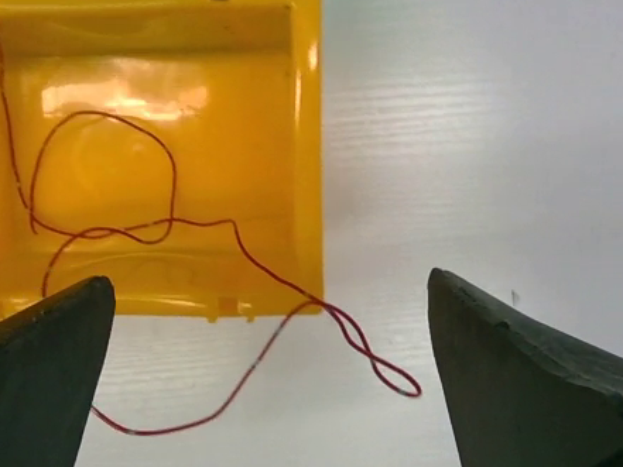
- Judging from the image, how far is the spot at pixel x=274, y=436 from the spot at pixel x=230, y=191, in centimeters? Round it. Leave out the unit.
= 13
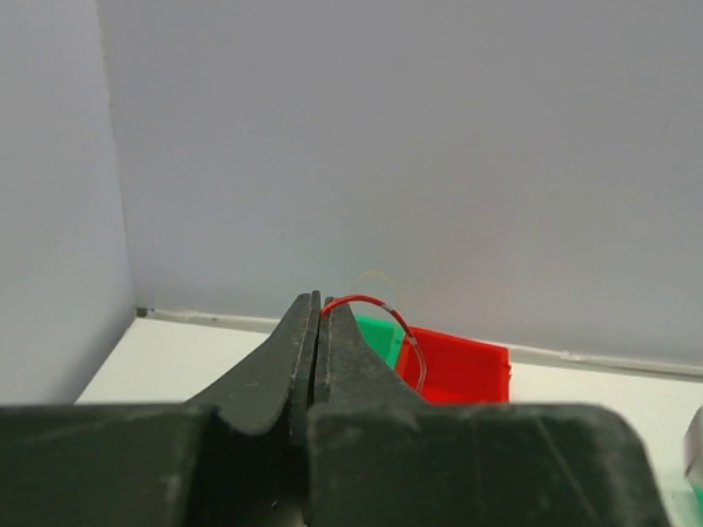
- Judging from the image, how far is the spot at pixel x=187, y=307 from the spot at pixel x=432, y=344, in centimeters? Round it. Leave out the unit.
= 37
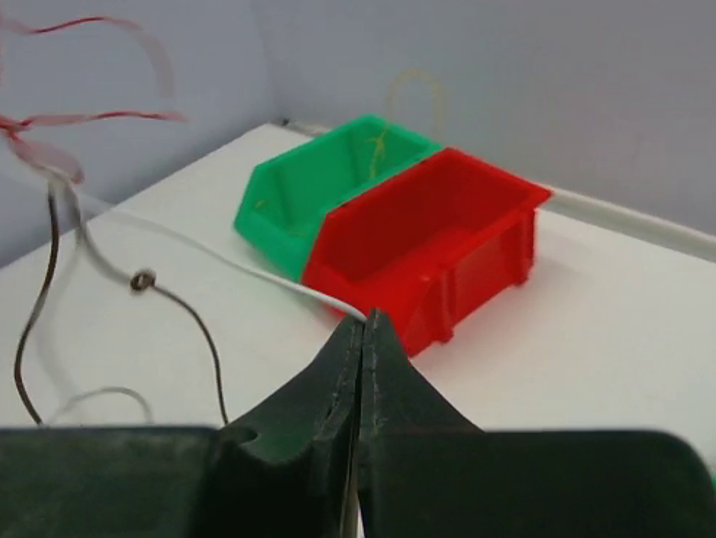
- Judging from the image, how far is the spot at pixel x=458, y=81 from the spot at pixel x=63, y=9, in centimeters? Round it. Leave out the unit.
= 42
